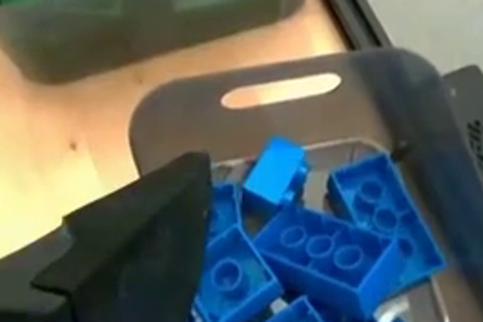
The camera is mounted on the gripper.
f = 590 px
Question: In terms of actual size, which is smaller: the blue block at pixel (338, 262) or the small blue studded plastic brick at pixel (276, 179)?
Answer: small blue studded plastic brick

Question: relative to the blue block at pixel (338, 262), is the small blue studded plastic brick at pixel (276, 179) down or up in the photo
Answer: up

